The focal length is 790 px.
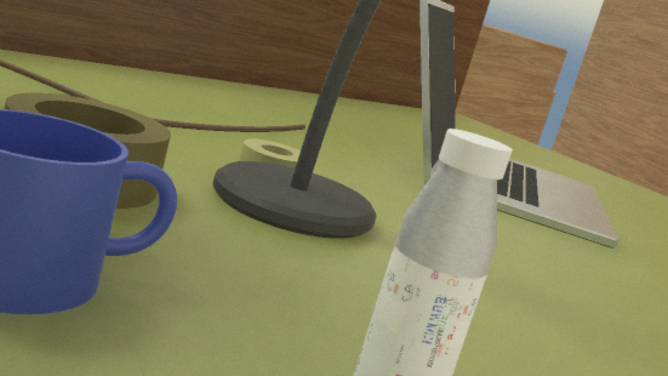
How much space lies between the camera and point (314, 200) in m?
0.641

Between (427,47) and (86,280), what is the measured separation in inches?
21.48

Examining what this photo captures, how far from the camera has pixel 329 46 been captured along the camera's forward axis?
4.453 ft

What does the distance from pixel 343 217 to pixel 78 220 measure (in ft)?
0.884

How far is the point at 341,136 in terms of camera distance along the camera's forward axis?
1.039 meters

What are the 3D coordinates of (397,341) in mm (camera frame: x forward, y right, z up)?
(351, 28, -68)

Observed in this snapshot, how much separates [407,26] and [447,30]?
16.38 inches

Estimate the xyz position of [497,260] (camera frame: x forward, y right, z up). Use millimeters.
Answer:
(688, 144, -63)

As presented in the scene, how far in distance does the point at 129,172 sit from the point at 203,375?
11.8 centimetres

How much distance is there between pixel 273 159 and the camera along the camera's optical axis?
0.741 metres

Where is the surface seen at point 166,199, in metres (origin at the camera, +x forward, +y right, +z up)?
(0.442, -0.092, -0.006)

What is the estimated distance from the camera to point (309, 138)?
2.124ft

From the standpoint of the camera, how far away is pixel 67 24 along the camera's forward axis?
103.0 cm

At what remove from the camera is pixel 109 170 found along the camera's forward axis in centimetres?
38.8

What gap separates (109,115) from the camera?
24.22 inches

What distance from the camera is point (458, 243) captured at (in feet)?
1.104
